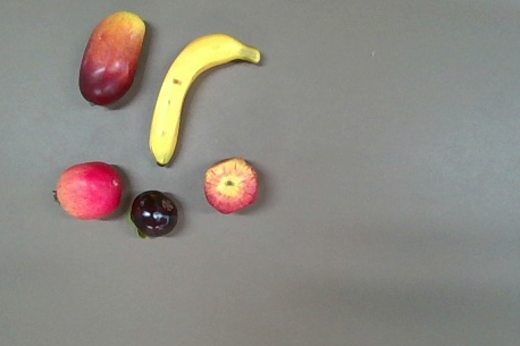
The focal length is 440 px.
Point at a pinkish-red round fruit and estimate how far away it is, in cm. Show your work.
Position in the image: (90, 188)
Endpoints: (55, 191), (123, 191)
Apparent size = 123 - 55 = 68 px
True size ~ 8.2 cm
Distance from the camera = focal length * true size / apparent size = 440 * 8.2 / 68 = 53.1 cm
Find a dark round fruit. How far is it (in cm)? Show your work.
Position in the image: (153, 211)
Endpoints: (130, 213), (177, 213)
Apparent size = 177 - 130 = 47 px
True size ~ 5.9 cm
Distance from the camera = focal length * true size / apparent size = 440 * 5.9 / 47 = 55.2 cm
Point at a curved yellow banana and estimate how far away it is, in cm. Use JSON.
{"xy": [183, 93], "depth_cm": 55.1}
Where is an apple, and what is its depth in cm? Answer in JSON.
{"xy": [231, 184], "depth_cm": 52.9}
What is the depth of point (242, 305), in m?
0.611
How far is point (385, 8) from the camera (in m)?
0.559
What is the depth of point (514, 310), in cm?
59.4
